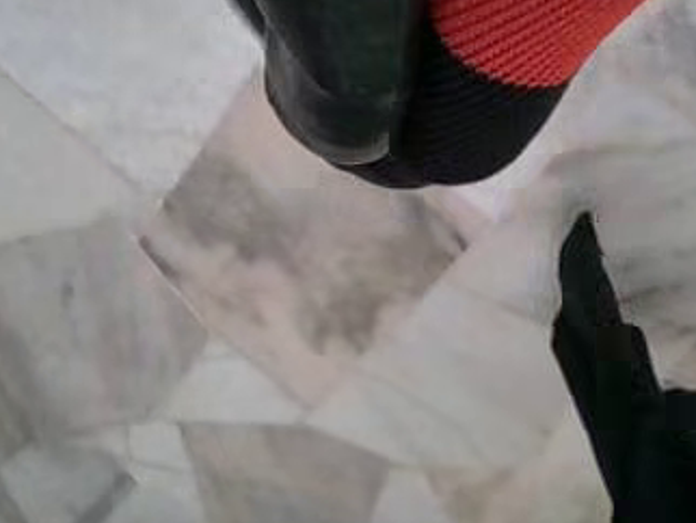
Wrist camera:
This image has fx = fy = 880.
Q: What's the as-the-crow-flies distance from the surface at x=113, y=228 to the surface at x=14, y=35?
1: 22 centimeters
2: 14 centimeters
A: 1
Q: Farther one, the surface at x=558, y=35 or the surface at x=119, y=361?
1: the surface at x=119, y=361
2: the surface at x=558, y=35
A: 1
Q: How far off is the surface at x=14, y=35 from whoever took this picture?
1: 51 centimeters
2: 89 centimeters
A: 2
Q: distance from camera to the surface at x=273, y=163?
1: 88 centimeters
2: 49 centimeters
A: 1
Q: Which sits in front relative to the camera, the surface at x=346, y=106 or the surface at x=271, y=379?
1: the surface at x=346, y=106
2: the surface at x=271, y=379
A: 1
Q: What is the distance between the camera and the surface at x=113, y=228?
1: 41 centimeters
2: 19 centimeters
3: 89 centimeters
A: 3
